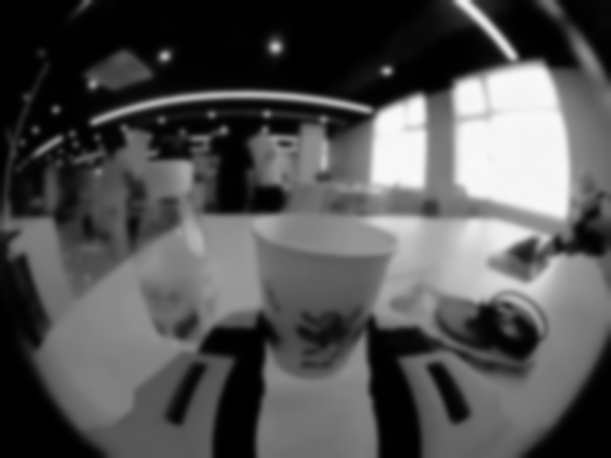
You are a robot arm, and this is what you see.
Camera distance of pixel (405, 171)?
339 cm.
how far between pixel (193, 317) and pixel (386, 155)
443 cm.
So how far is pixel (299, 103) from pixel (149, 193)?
522 cm.
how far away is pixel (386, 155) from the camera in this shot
394 cm.
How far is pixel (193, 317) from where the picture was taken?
10 cm.
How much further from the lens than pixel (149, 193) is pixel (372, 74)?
273 cm.
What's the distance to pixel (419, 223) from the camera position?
87 cm.
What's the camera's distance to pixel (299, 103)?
438 cm.
